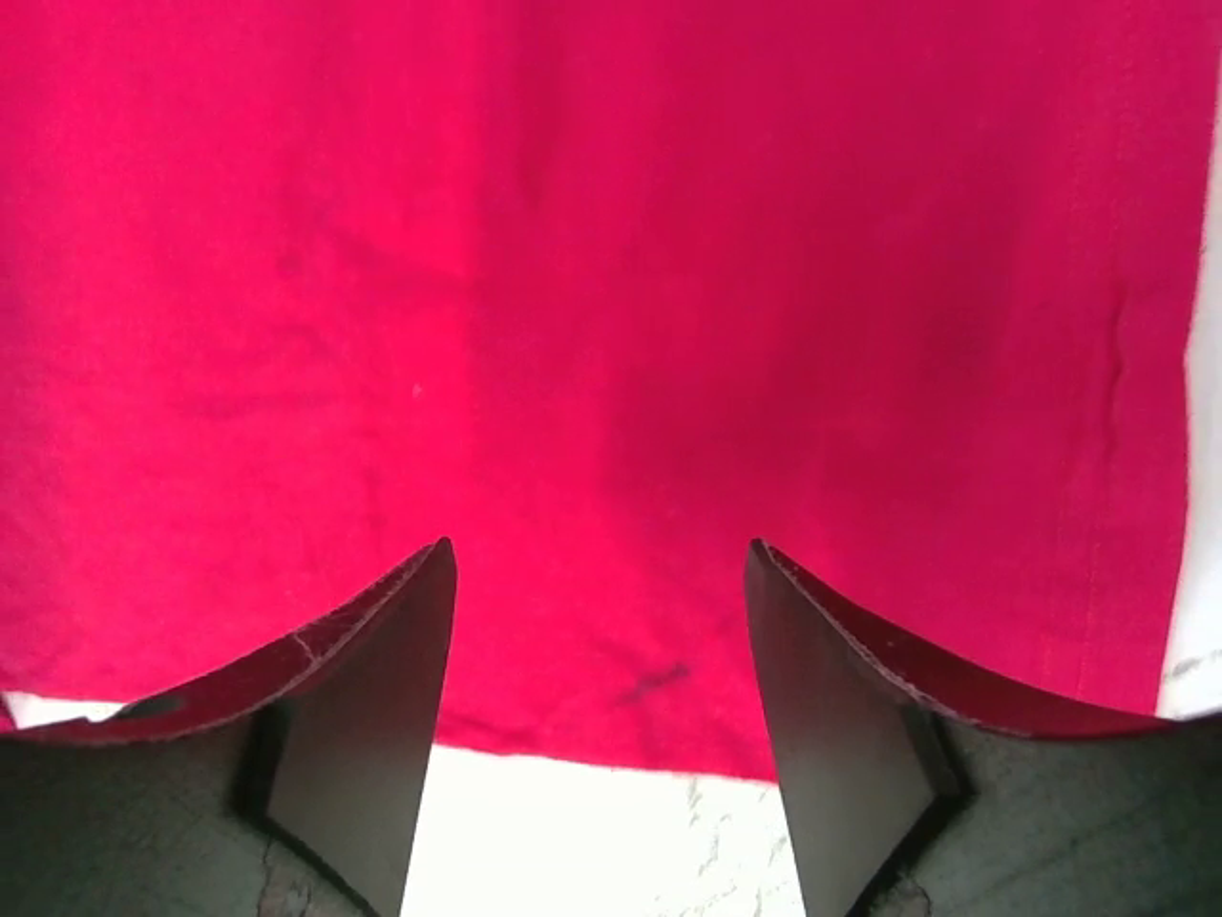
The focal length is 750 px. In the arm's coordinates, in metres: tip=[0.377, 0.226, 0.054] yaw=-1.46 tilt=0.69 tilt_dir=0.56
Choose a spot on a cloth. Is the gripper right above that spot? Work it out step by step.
Cloth: at (600, 295)
Going straight down, the gripper lands at: (652, 505)
Gap right in the picture ≈ -0.013 m
Gap up in the picture ≈ 0.051 m
Picture right, in the arm's axes = (cos(yaw), sin(yaw)) = (cos(-1.46), sin(-1.46)) = (0.111, -0.994)
Picture up, in the arm's axes = (-sin(yaw), cos(yaw)) = (0.994, 0.111)
Move = gap right × picture right + gap up × picture up = -0.013 × (0.111, -0.994) + 0.051 × (0.994, 0.111) = (0.049, 0.019) m
New position = tip + move = (0.377, 0.226) + (0.049, 0.019) = (0.426, 0.245) m
Distance to move = √(0.049² + 0.019²) = 0.053 m
Lined up (within 0.02 m)? 0.053 ≥ 0.02, so no
